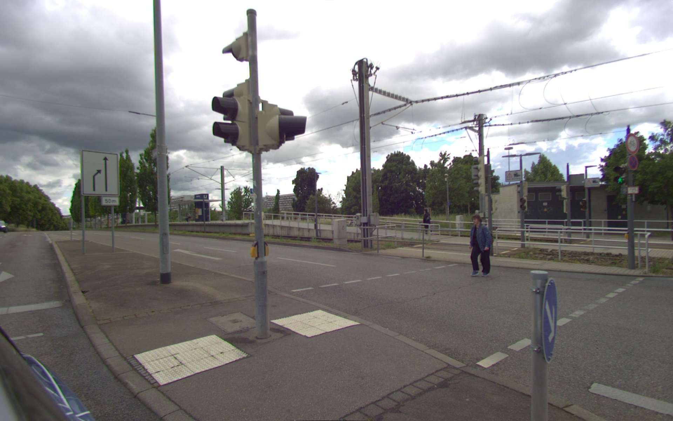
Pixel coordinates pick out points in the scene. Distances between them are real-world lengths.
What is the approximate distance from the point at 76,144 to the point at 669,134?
1315 inches

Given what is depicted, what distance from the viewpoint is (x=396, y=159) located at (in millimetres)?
52833

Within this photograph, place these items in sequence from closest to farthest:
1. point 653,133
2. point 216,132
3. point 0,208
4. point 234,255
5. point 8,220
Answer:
1. point 216,132
2. point 234,255
3. point 653,133
4. point 0,208
5. point 8,220

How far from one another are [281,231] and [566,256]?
67.7 feet

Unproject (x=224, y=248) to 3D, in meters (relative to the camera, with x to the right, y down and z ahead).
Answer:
(-5.08, 1.81, 16.57)

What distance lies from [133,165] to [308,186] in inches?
1187

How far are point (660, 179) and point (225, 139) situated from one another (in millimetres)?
28260

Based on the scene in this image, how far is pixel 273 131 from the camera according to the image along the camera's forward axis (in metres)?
4.02

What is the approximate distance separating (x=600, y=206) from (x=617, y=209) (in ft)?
4.17

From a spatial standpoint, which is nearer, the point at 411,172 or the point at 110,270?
the point at 110,270

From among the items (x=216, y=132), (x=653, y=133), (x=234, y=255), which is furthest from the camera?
(x=653, y=133)

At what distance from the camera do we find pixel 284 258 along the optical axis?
12.6 metres

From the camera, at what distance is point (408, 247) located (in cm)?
1708

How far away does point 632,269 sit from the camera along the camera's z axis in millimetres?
9858

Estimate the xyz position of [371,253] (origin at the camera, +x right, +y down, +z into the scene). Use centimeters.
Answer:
(158, 168, 1367)

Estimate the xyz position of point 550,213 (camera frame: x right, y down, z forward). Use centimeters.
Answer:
(1733, 31, 2767)

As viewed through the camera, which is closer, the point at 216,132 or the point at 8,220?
the point at 216,132

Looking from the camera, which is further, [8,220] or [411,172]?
[8,220]

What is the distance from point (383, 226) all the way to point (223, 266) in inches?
296

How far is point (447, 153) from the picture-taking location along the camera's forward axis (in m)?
36.9

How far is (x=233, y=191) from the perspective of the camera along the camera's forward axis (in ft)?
209

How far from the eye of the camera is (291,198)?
2925 inches

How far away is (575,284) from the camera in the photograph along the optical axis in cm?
775
